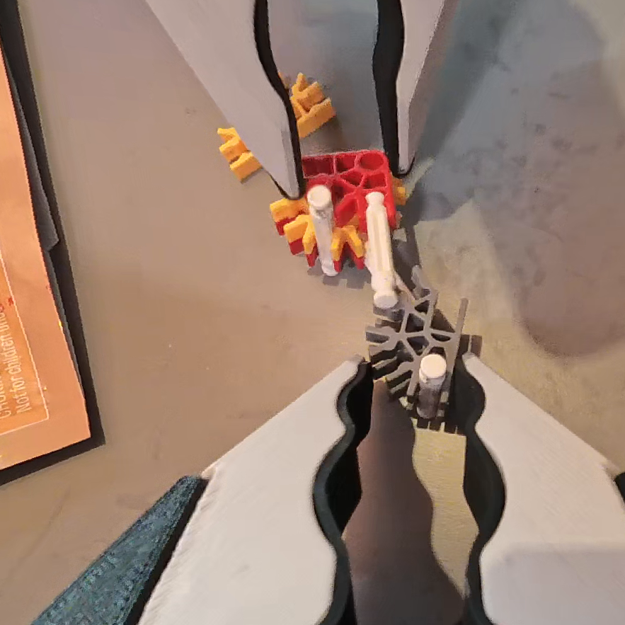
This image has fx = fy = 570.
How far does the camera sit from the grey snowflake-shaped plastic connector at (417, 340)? 13.7 cm
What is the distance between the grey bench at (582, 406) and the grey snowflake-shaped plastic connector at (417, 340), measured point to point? 5.1 cm
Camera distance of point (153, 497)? 17.5 cm
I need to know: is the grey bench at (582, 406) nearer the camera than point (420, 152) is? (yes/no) yes
